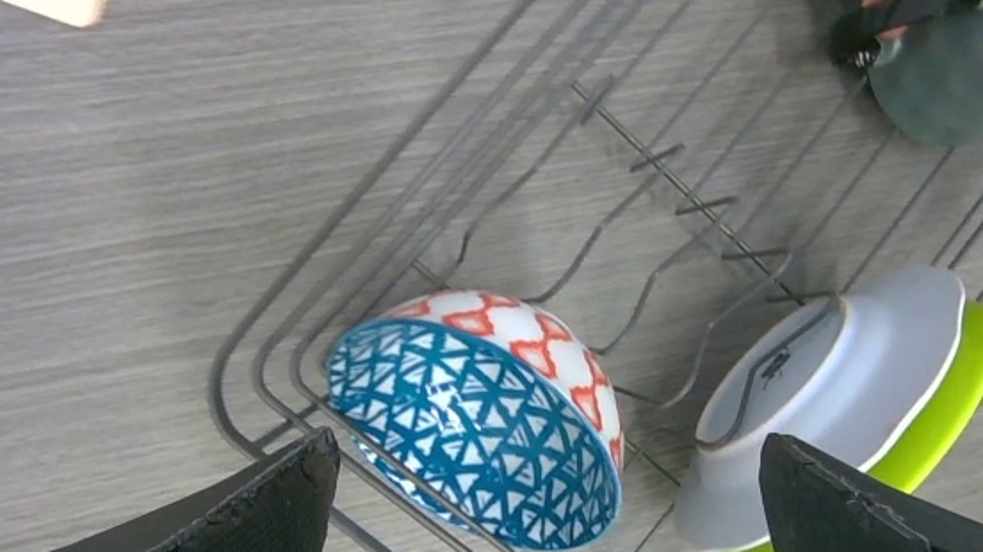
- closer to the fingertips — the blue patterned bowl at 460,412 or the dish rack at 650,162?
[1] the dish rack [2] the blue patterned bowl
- [2]
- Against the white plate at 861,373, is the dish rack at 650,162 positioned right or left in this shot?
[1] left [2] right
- [1]
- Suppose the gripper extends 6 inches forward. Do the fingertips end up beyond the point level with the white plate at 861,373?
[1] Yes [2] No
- [1]
